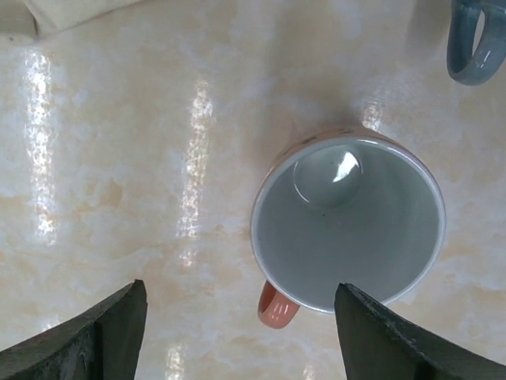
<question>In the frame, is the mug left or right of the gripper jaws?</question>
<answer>Right.</answer>
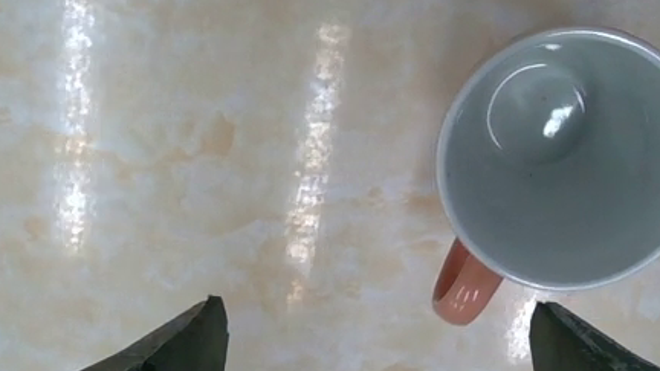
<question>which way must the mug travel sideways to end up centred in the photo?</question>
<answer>Left.</answer>
